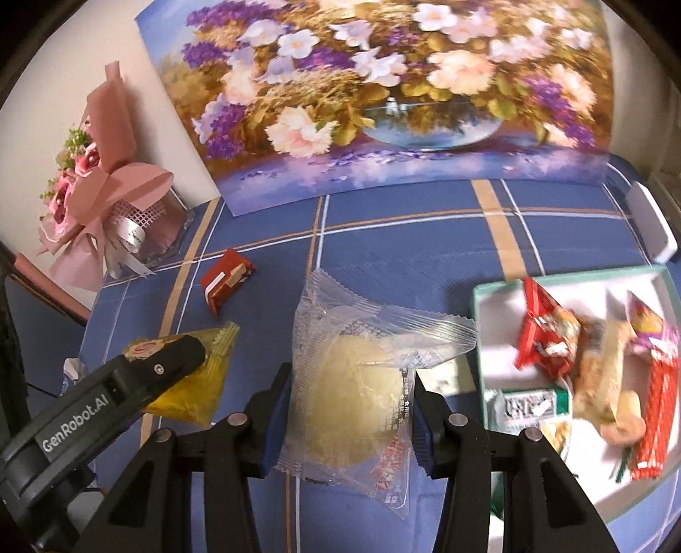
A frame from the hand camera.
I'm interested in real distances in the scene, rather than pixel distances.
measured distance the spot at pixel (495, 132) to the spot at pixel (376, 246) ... 21 cm
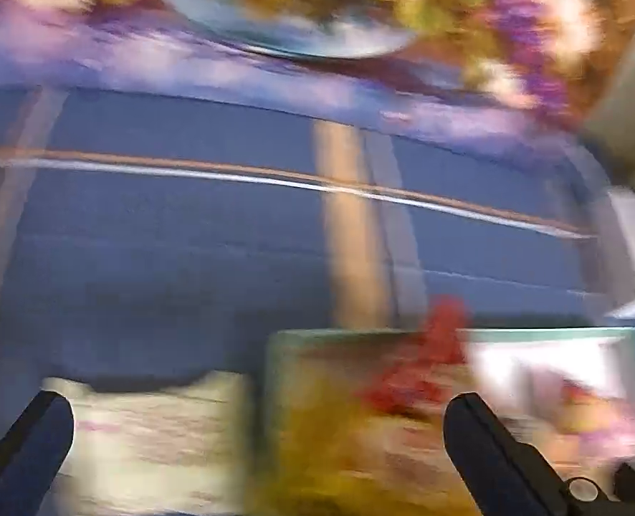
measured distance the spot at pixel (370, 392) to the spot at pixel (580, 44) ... 32 cm
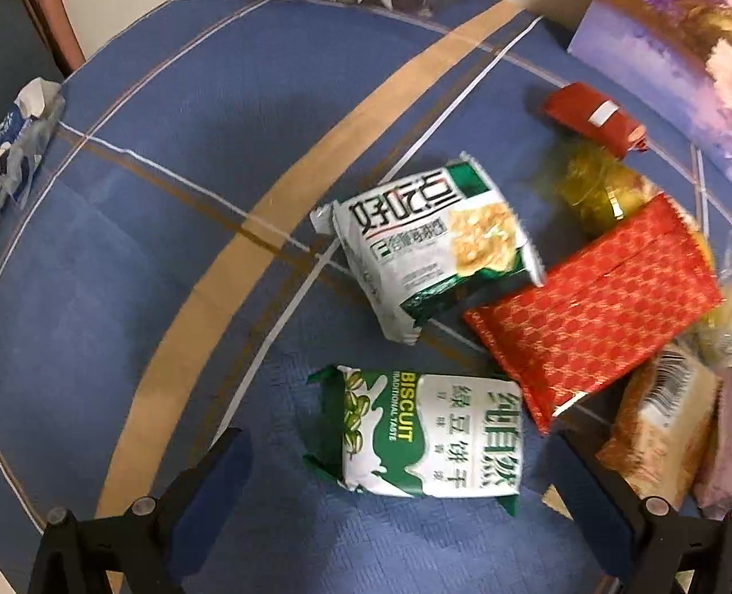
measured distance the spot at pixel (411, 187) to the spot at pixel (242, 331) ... 9 cm
